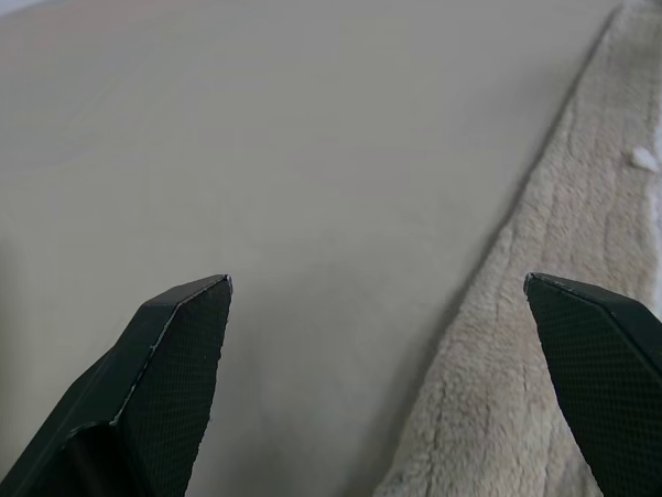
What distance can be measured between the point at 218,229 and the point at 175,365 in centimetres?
15.1

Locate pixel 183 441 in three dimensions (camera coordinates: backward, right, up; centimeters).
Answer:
(-7.3, -2.5, -3.3)

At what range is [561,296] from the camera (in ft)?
0.28

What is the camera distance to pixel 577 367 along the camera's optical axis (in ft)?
0.27

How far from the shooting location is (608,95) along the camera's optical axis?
24.2 centimetres

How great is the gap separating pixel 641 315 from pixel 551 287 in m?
0.02

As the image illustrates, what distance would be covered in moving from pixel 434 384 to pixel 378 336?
0.03 metres

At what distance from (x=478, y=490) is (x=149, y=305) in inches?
4.03

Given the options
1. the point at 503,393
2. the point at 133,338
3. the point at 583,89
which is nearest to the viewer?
the point at 133,338

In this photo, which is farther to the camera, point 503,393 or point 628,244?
point 628,244

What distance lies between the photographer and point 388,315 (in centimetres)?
17.0

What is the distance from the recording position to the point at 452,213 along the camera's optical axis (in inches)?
7.93

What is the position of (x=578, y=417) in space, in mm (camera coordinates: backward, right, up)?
(-80, 47, -32)

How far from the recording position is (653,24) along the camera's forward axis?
0.959 ft

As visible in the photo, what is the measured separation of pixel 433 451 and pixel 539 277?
6.1 cm

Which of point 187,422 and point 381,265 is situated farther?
point 381,265

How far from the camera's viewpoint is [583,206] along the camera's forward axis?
0.19 m

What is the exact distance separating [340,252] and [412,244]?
32 mm

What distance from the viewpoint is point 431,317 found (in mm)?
165

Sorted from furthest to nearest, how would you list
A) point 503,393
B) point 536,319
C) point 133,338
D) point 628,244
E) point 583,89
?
point 583,89, point 628,244, point 503,393, point 536,319, point 133,338

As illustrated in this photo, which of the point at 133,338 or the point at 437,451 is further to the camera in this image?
the point at 437,451

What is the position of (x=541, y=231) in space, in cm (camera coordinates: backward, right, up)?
(-18.0, 8.9, 0.7)

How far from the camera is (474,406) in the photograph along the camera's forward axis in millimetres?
134
